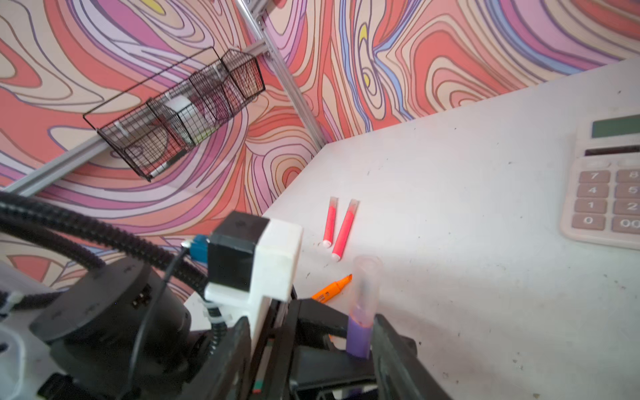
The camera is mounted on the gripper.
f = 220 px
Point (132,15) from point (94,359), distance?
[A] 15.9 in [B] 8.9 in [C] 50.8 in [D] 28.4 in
D
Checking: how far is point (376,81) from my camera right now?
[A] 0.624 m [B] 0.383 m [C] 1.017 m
A
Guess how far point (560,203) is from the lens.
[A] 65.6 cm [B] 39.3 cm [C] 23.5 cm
C
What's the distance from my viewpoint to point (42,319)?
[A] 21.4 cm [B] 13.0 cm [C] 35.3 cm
B
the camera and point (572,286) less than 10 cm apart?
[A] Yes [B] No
B
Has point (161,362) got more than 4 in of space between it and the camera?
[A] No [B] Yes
B
